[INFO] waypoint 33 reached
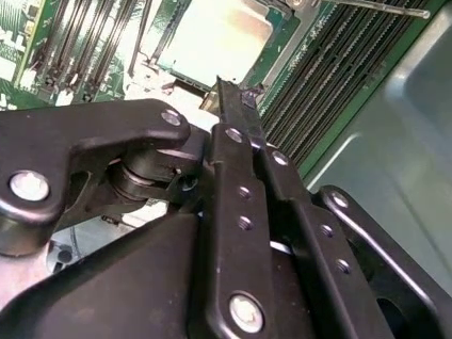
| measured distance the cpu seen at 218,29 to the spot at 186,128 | 10.3 centimetres |
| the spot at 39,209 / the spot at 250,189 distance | 4.8 centimetres |
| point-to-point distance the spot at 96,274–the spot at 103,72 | 17.0 centimetres |
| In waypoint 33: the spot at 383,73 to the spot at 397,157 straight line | 5.1 centimetres |
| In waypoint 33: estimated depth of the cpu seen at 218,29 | 20.0 centimetres |
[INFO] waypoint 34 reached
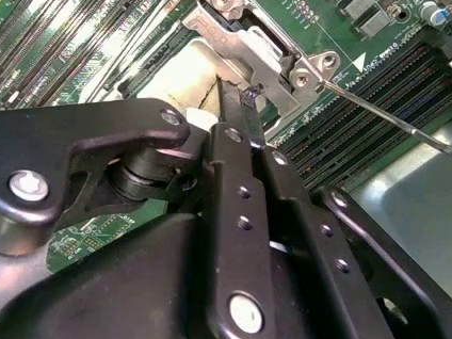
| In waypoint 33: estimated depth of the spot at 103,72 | 21.4 centimetres |
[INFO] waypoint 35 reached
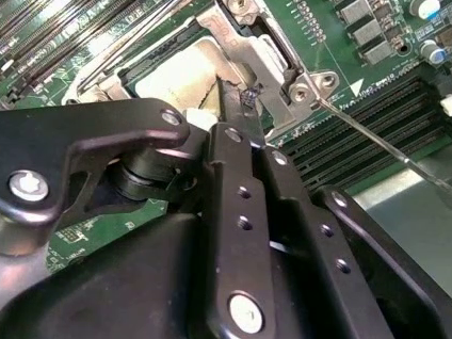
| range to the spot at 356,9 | 15.5 centimetres |
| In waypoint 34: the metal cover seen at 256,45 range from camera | 15.5 centimetres |
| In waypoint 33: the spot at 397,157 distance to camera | 20.5 centimetres |
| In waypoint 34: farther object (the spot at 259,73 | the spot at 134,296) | The spot at 259,73 |
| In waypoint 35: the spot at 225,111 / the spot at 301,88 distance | 4.6 centimetres |
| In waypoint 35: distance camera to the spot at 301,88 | 17.1 centimetres |
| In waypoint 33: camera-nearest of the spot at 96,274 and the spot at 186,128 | The spot at 96,274 |
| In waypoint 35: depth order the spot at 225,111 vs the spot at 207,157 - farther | The spot at 225,111 |
